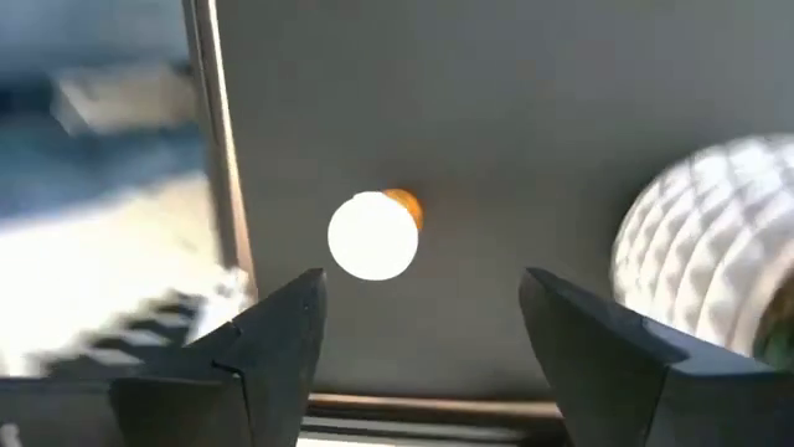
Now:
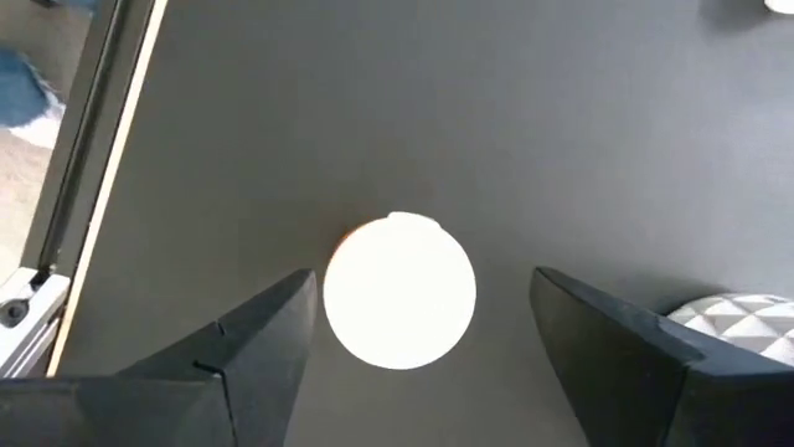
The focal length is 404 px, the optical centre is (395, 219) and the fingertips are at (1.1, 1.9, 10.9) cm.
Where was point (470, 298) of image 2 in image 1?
[412, 232]
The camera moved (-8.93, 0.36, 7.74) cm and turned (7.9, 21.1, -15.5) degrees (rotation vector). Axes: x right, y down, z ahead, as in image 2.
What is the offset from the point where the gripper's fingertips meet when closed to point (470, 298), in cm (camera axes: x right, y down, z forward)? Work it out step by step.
In image 1: (412, 232)
Lens distortion: small
Corrected for the turn = (412, 232) rotated by (-7.9, -21.1, 15.5) degrees = (247, 274)
Shift in x = 247 - 470 = -223 px
Pixels from centre = 247 - 395 = -148 px
Depth = (focal length * move right - pixels from centre * move ahead) / shift = (404 * (-8.93) - (-148) * 7.74) / (-223) = (-3607.72 - (-1145.52)) / (-223) = -2462.2 / (-223) = 11.0 cm
Right of the camera = (x - centre x) * depth / focal length = (470 - 395) * 11.0 / 404 = 2.0 cm
Down from the camera = (y - centre y) * depth / focal length = (298 - 219) * 11.0 / 404 = 2.2 cm
Offset = (right, down, depth) - fingertips = (2.0, 2.2, 11.0) - (1.1, 1.9, 10.9) = (0.9, 0.3, 0.1) cm
Would closing now pinch that exact spot? yes
